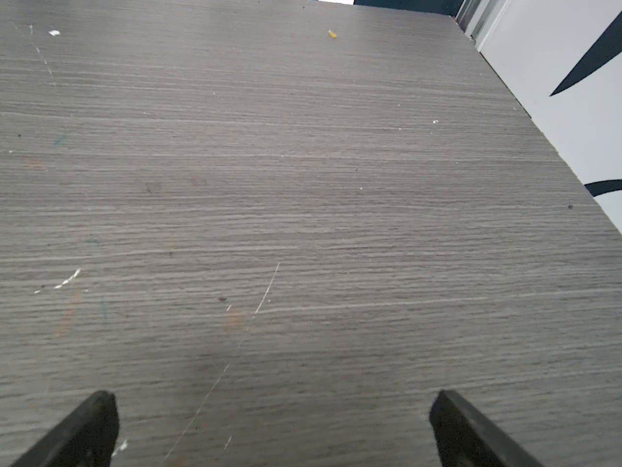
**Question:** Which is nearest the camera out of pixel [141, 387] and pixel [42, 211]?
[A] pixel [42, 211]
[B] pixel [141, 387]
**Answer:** B

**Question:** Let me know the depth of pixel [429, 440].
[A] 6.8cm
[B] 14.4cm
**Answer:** B

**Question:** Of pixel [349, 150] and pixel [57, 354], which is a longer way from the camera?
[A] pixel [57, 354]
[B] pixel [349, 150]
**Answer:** B

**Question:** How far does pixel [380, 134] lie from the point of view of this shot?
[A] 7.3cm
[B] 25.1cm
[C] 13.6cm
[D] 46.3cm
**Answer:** B

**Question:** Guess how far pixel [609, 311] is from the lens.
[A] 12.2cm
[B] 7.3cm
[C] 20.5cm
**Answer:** C

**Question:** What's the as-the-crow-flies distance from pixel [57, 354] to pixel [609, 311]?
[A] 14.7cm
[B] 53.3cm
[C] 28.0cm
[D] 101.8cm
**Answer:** C

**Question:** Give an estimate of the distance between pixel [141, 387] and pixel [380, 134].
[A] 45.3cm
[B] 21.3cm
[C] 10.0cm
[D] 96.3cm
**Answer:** B

